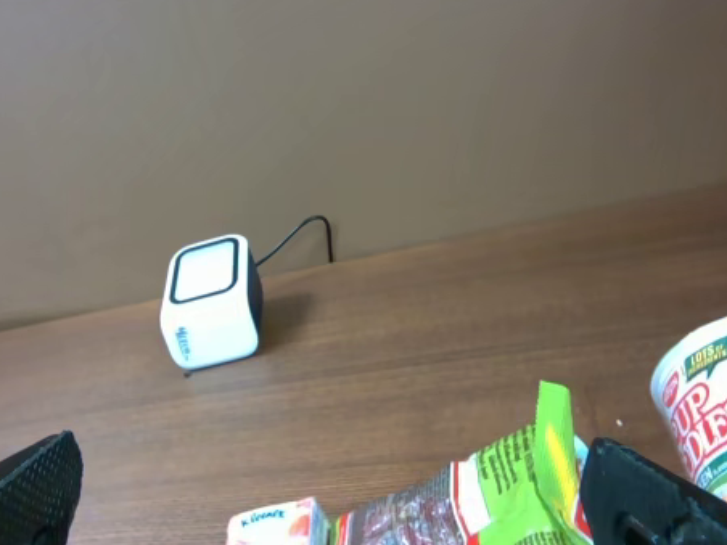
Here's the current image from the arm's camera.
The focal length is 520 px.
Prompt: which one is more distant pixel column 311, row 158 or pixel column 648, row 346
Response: Pixel column 311, row 158

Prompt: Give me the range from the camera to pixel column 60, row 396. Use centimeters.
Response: 52.5cm

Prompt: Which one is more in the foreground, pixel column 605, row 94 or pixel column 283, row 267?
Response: Pixel column 605, row 94

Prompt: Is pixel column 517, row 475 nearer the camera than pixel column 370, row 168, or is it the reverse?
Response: Pixel column 517, row 475

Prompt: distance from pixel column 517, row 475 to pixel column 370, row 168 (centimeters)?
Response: 42.4cm

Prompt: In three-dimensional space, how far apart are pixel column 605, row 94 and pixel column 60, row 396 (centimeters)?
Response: 64.6cm

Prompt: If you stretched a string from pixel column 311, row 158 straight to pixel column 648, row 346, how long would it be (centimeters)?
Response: 38.4cm

